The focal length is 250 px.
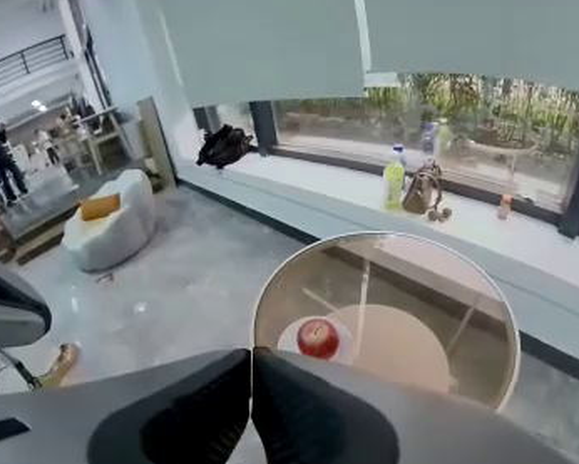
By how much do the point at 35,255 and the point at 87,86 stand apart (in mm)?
5770

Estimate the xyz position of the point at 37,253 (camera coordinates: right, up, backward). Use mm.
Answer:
(-2583, -255, -1850)

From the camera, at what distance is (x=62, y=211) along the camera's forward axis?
2094mm

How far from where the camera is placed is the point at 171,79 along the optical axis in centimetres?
192.6

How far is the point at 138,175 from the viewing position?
70.02 inches

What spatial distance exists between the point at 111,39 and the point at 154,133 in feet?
4.559

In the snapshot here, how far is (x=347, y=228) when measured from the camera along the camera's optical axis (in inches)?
48.67

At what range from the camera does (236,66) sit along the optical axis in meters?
1.442

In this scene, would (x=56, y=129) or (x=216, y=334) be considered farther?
(x=56, y=129)

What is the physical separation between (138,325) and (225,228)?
918 millimetres

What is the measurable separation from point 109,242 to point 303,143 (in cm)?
151.5

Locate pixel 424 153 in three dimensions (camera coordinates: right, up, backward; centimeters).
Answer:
(66.5, 37.5, -116.0)

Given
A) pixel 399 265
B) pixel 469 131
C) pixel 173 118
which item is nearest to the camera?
pixel 399 265

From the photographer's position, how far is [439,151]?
1.100 metres

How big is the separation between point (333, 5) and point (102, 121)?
335.1cm

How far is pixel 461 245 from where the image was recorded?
836 mm

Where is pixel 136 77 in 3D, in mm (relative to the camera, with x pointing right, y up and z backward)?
(-1590, 1665, -2120)

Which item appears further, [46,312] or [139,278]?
[139,278]

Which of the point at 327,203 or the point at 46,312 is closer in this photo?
the point at 46,312

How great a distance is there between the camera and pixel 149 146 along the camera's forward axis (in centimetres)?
267.7

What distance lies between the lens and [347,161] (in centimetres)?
140.2

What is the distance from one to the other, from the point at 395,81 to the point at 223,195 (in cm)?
149.5

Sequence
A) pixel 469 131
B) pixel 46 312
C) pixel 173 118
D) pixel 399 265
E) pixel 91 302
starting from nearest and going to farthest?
pixel 46 312, pixel 399 265, pixel 469 131, pixel 91 302, pixel 173 118
